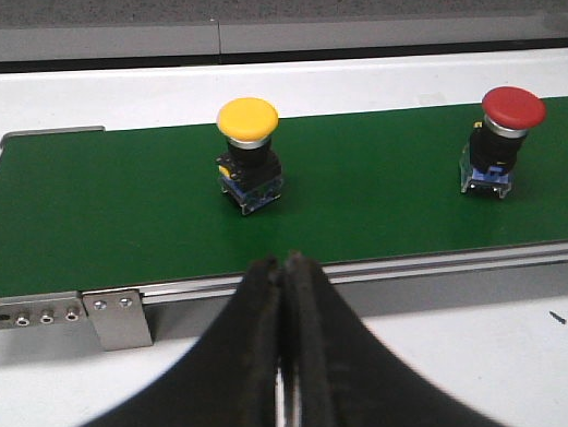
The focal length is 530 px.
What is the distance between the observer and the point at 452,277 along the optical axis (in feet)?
1.39

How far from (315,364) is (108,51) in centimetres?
57.4

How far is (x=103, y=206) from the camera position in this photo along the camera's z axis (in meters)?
0.37

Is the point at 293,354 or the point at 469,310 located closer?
the point at 293,354

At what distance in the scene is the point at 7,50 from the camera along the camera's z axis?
0.56 meters

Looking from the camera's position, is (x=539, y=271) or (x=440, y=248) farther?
(x=539, y=271)

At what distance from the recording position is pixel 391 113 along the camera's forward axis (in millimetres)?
444

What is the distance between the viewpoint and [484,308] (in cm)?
40.5

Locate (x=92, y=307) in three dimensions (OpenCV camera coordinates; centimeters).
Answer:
(-11.8, 5.7, 33.5)

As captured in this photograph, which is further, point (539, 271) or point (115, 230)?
point (539, 271)

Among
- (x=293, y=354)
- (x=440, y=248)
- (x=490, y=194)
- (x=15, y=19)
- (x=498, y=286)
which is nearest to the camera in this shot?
(x=293, y=354)

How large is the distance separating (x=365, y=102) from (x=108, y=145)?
277 mm

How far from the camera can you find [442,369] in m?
0.37

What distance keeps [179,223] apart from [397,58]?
37.6cm

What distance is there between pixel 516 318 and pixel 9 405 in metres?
0.35

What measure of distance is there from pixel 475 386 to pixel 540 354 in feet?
0.18

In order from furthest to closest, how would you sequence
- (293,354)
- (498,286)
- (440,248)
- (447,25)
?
(447,25)
(498,286)
(440,248)
(293,354)

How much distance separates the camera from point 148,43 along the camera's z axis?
576 millimetres

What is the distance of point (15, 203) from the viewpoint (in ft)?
1.22

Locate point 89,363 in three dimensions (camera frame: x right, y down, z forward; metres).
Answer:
(-0.131, 0.100, 0.372)

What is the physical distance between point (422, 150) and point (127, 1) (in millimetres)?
333

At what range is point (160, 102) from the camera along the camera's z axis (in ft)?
1.81

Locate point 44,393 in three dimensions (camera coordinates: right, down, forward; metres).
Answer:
(-0.155, 0.115, 0.357)
